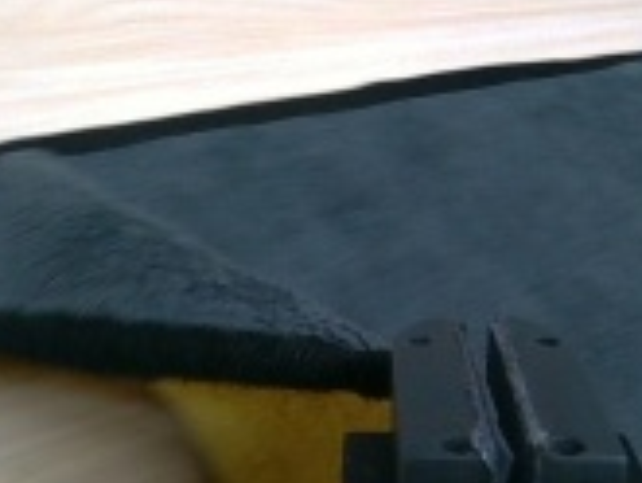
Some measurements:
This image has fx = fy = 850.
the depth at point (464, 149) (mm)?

Somewhere near 273mm.

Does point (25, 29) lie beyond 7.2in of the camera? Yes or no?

Yes.

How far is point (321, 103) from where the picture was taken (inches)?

About 10.6in.

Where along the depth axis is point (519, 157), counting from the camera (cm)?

The camera is 27.8cm from point (519, 157).

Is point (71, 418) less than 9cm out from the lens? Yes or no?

No.

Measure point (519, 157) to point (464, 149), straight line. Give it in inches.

My estimate is 0.8in.

